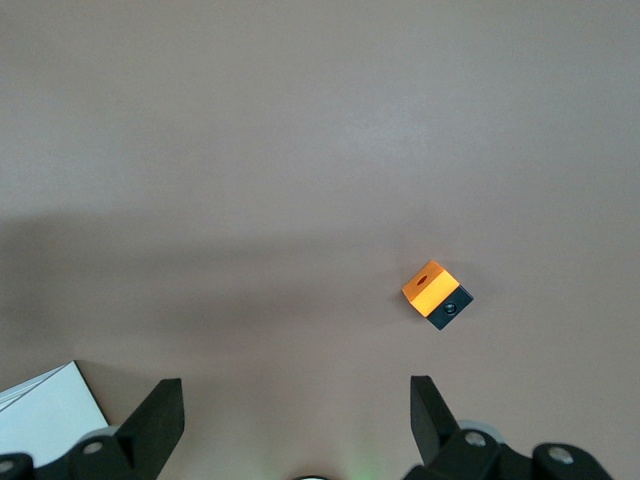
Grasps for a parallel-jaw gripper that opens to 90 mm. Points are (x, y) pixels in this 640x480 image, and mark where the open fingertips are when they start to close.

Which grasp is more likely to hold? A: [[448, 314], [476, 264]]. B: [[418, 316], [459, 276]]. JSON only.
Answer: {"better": "B", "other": "finger_hits_object"}

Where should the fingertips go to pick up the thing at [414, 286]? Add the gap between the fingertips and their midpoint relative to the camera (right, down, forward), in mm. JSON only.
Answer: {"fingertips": [[414, 312], [460, 277]], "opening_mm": 89, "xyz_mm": [178, 83, 600]}

